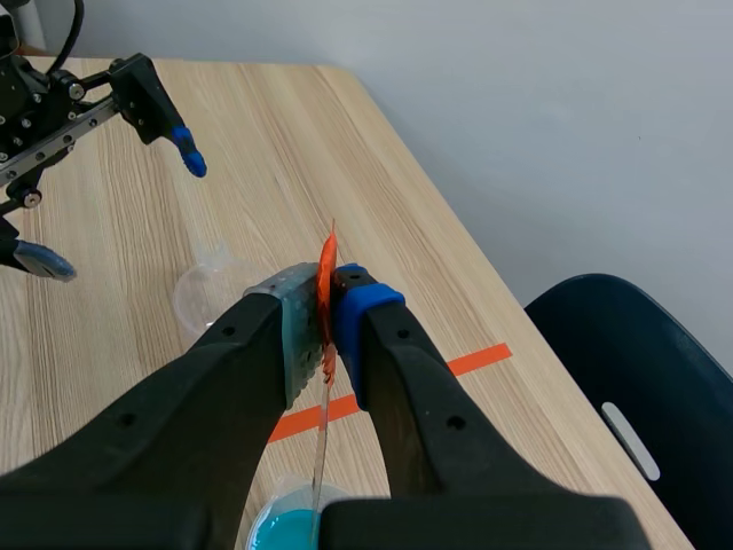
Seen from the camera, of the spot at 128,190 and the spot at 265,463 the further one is the spot at 128,190.
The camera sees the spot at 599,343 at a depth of 62.5 centimetres.
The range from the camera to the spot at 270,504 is 39.2 centimetres.
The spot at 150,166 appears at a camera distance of 59.9 centimetres.
